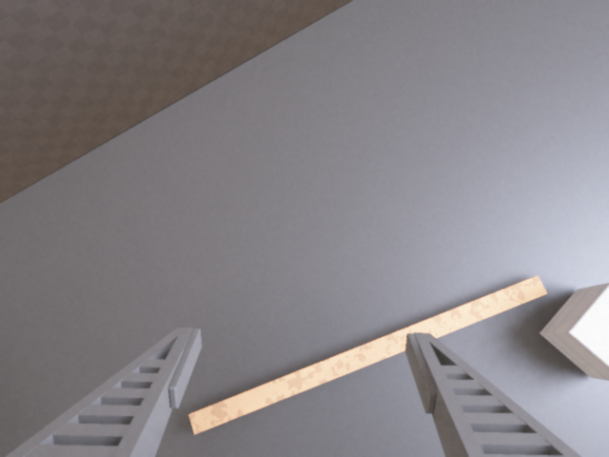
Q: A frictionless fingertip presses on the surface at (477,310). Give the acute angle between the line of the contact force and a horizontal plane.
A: about 90 deg
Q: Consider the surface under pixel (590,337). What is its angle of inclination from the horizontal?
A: about 0 deg
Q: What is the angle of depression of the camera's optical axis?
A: about 76 deg
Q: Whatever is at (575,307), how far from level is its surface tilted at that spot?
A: about 90 deg
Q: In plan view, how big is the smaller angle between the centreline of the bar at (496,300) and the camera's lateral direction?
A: about 21 deg
